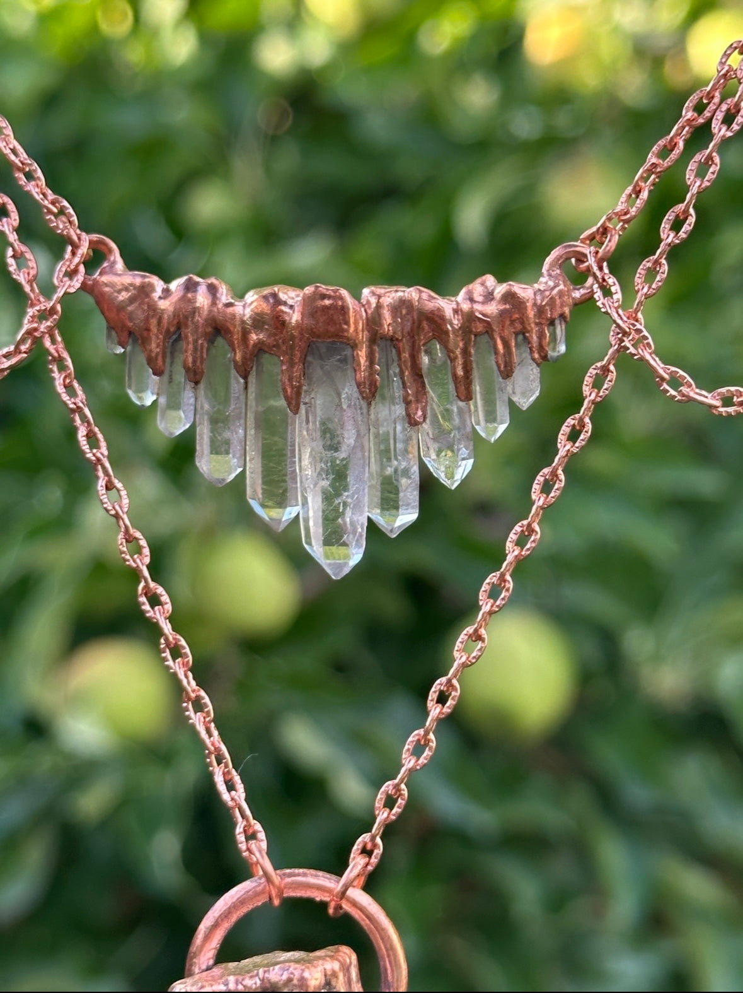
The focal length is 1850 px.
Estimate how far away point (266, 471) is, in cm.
47.1
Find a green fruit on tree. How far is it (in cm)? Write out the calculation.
Pixel: (520, 677)
Endpoints: (497, 737), (542, 614)
Size in pixels = sqrt((542 - 497)^2 + (737 - 614)^2) = 131 px
Actual size ≈ 6.3 cm
Distance = focal length * actual size / size in pixels = 1850 * 6.3 / 131 = 89.0 cm
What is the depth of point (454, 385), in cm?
46.3
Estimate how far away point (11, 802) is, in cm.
81.8
